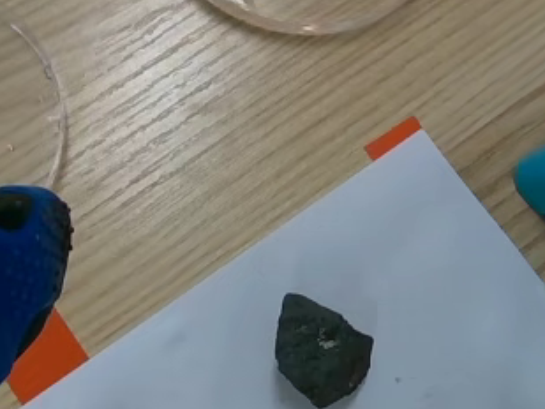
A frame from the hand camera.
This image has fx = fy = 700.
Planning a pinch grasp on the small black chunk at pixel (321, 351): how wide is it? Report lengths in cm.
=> 2.6 centimetres
